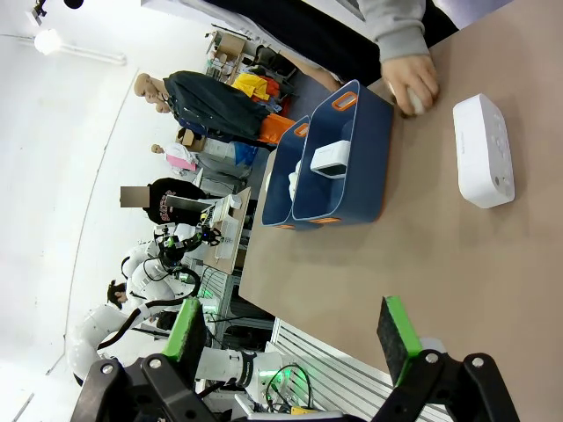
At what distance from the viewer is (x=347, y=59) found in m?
0.750

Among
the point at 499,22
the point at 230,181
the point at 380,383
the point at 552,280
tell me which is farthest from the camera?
the point at 230,181

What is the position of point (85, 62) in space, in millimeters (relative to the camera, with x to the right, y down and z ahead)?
(-2965, -2332, 3784)

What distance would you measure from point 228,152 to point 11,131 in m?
4.302

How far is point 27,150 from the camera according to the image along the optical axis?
136.04 inches

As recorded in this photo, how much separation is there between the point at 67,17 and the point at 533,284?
16.457ft

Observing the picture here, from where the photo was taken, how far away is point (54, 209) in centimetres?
371.3

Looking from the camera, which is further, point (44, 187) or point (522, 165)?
point (44, 187)

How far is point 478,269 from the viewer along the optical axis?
346 mm

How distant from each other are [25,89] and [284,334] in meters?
4.986

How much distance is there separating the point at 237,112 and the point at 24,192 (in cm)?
356.8

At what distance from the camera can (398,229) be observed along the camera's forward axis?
510 mm

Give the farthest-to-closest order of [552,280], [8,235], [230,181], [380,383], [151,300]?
[230,181], [8,235], [151,300], [380,383], [552,280]

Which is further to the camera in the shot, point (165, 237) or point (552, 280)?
point (165, 237)

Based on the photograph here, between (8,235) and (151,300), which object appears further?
(8,235)

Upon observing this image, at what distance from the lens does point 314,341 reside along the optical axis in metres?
0.929

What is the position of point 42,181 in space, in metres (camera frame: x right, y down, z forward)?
(-3.386, -0.504, 3.608)

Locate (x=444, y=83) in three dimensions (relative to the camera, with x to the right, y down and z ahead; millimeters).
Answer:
(281, -232, 470)

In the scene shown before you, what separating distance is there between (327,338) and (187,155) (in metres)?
5.470

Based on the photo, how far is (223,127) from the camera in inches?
91.23

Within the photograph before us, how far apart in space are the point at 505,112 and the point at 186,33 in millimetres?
4408

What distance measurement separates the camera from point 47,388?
9.234 feet

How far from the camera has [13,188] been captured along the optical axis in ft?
11.041
